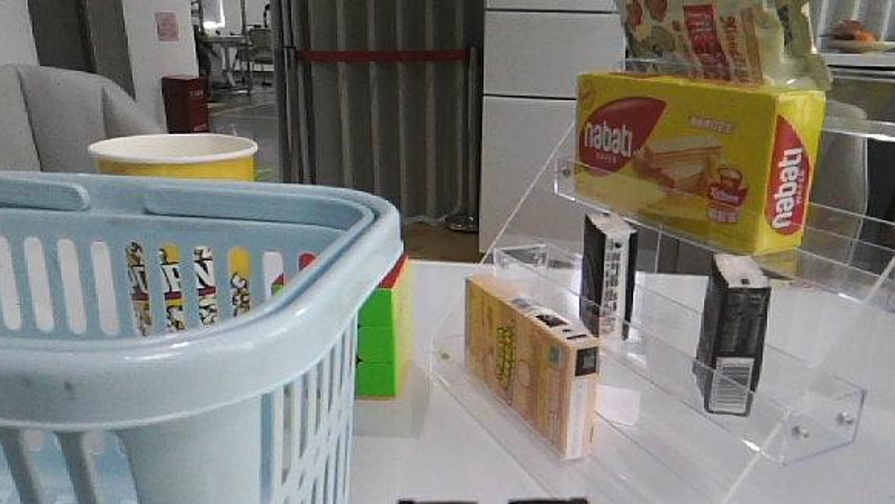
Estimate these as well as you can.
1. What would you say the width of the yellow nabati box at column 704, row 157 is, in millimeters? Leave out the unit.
91
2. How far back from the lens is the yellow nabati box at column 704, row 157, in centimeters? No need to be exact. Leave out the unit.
46
